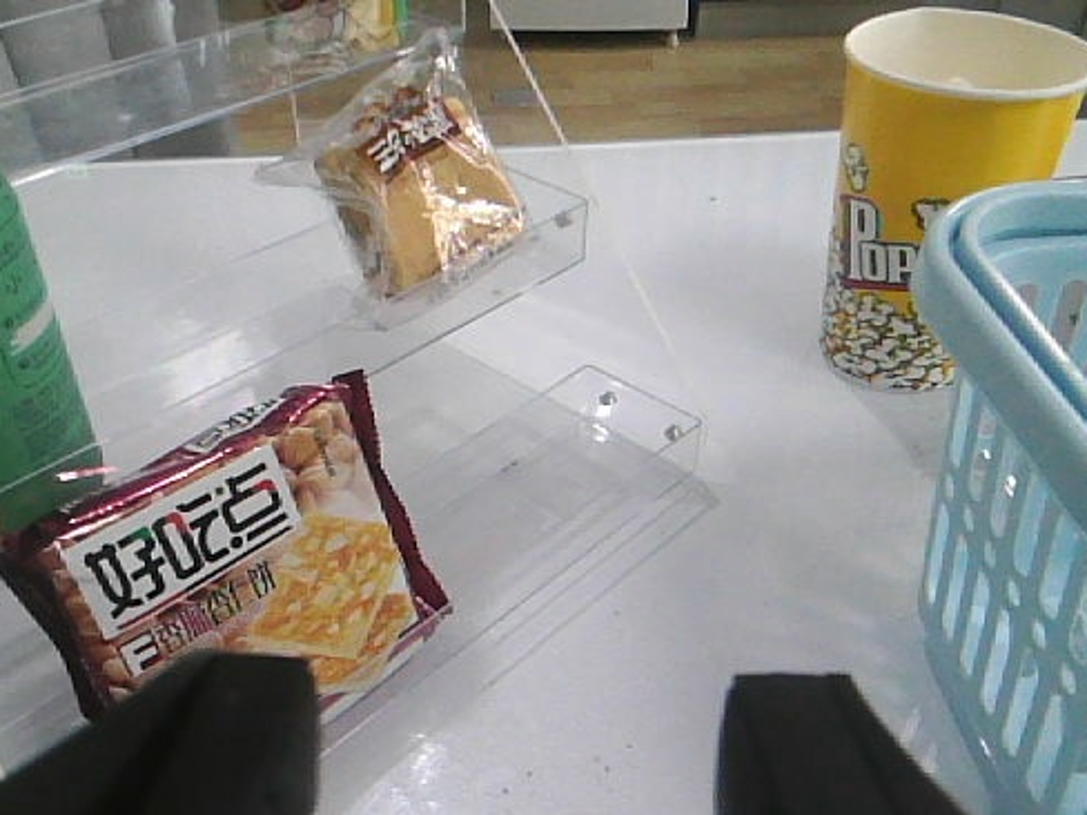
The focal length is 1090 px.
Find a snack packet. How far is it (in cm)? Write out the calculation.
Pixel: (261, 539)
Opposite edges: (71, 677), (398, 499)
Span in pixels = √((398 - 71)² + (677 - 499)²) = 372 px
True span ≈ 13.9 cm
Distance = focal length · true span / span in pixels = 1090 · 13.9 / 372 = 40.7 cm
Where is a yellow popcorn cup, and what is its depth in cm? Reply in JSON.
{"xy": [961, 99], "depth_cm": 50.2}
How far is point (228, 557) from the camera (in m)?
0.403
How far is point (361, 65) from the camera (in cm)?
48.6
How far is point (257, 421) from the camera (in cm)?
41.6
